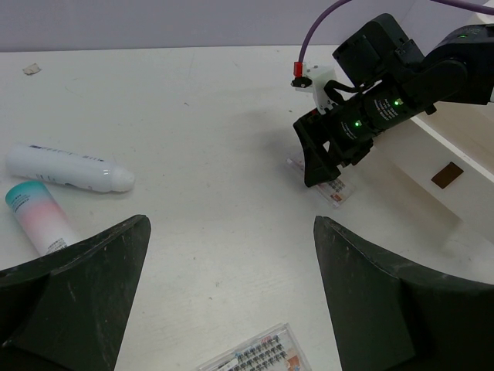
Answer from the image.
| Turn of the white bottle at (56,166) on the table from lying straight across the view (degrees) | 5 |
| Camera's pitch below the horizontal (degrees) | 53 |
